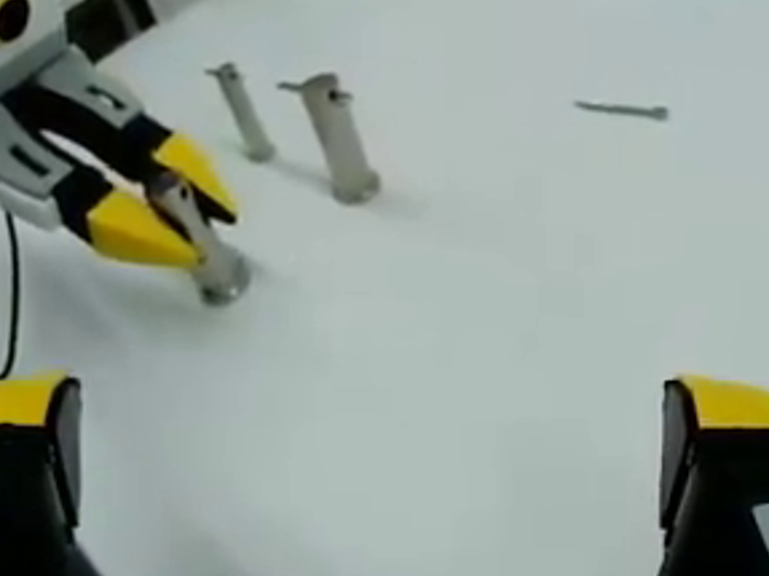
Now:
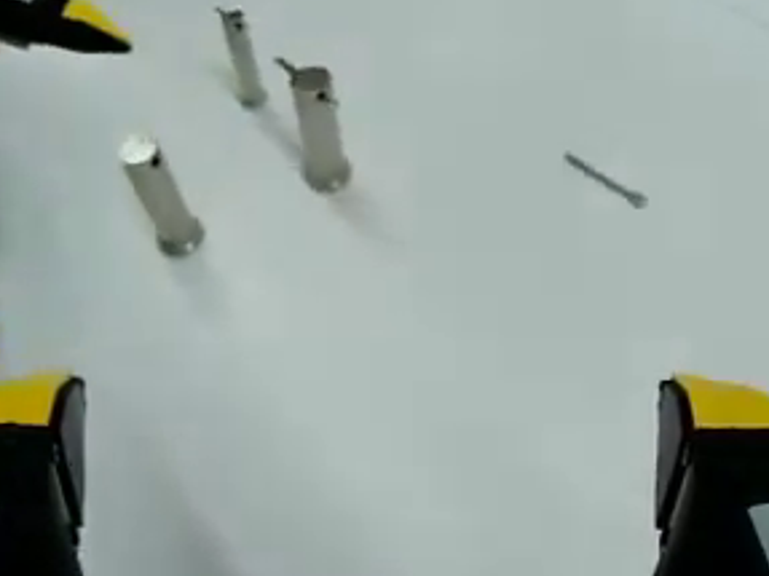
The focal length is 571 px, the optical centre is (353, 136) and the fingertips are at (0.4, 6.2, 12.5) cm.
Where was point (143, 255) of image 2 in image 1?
[189, 309]
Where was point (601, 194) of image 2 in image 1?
[621, 121]
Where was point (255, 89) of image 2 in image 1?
[262, 144]
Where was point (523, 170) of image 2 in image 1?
[541, 126]
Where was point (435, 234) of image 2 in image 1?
[477, 201]
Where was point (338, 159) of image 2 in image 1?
[365, 172]
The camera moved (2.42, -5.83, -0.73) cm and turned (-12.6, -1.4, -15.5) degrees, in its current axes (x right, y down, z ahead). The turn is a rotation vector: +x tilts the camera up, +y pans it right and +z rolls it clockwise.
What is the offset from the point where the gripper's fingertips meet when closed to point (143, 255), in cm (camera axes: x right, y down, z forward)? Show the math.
Match in image 1: (189, 309)
Lens distortion: noticeable, but triangulation still works here
Corrected for the turn = (189, 309) rotated by (12.6, 1.4, 15.5) degrees = (187, 134)
Shift in y = 134 − 255 = -121 px
Pixels from centre = 134 − 136 = -2 px
Depth = (focal length × move down − pixels from centre × move ahead) ÷ shift = (571 × (-5.83) − (-2) × (-0.73)) ÷ (-121) = (-3328.93 − 1.46) ÷ (-121) = -3330.39 ÷ (-121) = 27.5 cm
Right of the camera ≈ -10.8 cm
Down from the camera ≈ 6.1 cm
From the fingertips = (right, down, depth) − fingertips = (-10.8, 6.1, 27.5) − (0.4, 6.2, 12.5) = (-11.2, -0.1, 15.0) cm
Would the fingertips close on that exact spot? no
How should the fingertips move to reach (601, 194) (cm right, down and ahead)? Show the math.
Match in image 1: (621, 121)
Lens distortion: noticeable, but triangulation still works here
Corrected for the turn = (621, 121) rotated by (12.6, 1.4, 15.5) degrees = (654, 71)
Shift in y = 71 − 194 = -123 px
Pixels from centre = 71 − 136 = -65 px
Depth = (focal length × move down − pixels from centre × move ahead) ÷ shift = (571 × (-5.83) − (-65) × (-0.73)) ÷ (-123) = (-3328.93 − 47.45) ÷ (-123) = -3376.38 ÷ (-123) = 27.5 cm
Right of the camera ≈ 12.8 cm
Down from the camera ≈ 3.0 cm
From the fingertips = (right, down, depth) − fingertips = (12.8, 3.0, 27.5) − (0.4, 6.2, 12.5) = (12.4, -3.2, 15.0) cm
Would the fingertips close on that exact spot? no
